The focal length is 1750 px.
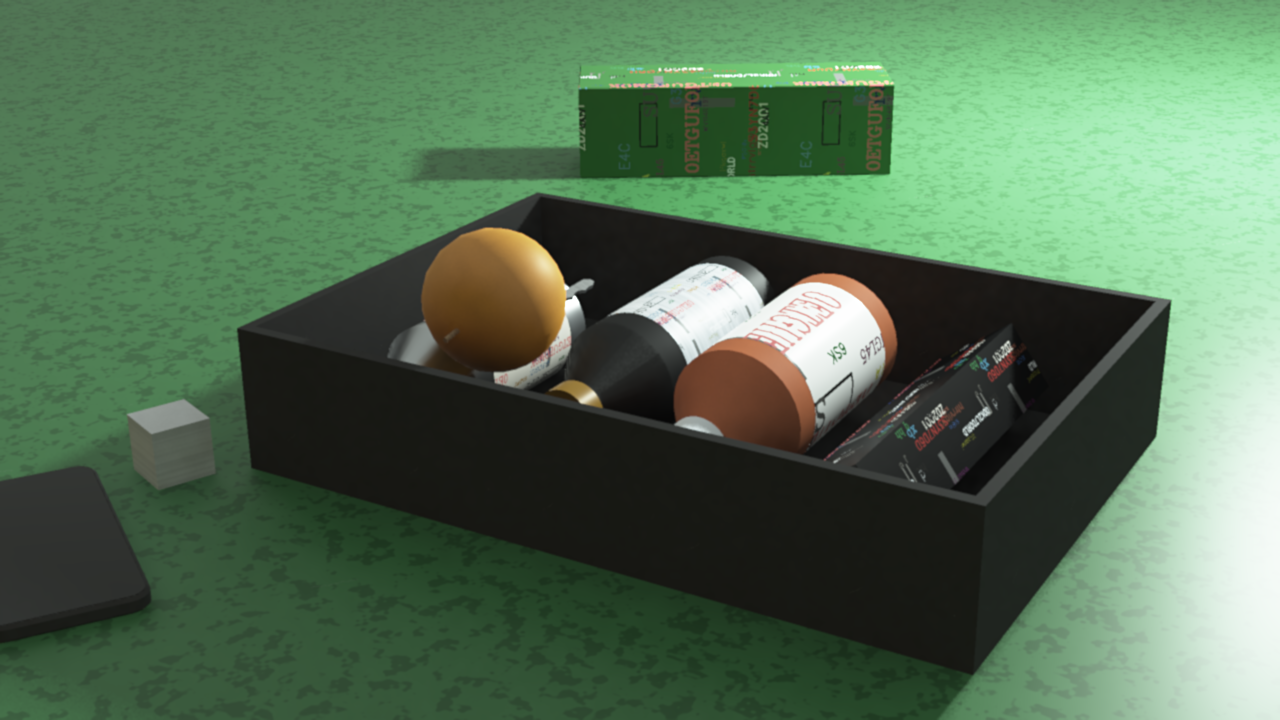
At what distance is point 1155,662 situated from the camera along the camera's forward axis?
700mm

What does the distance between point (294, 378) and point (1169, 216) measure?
0.685 m

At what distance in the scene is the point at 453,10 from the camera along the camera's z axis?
6.473 feet

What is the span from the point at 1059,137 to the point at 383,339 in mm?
720

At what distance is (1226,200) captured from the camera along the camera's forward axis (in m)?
1.276

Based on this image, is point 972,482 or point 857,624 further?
point 972,482

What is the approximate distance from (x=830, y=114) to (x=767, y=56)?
426mm

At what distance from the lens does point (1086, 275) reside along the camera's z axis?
112.8cm

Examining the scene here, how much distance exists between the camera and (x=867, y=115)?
4.358 feet

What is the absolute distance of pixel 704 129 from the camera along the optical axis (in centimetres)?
133.1

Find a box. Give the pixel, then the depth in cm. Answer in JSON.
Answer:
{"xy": [735, 120], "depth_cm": 132.8}

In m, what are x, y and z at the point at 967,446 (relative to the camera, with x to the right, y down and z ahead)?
(0.150, 0.040, 0.803)

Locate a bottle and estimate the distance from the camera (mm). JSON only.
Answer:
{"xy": [791, 366], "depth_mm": 812}

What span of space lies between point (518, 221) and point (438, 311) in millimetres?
205

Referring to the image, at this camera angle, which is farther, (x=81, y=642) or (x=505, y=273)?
(x=505, y=273)

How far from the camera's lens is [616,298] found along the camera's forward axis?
1.040m

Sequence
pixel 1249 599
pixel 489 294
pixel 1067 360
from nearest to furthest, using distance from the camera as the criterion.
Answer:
pixel 1249 599 < pixel 489 294 < pixel 1067 360

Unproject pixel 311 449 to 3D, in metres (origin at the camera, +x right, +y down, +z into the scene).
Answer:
(-0.159, 0.043, 0.847)

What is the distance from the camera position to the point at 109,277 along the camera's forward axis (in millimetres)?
1143
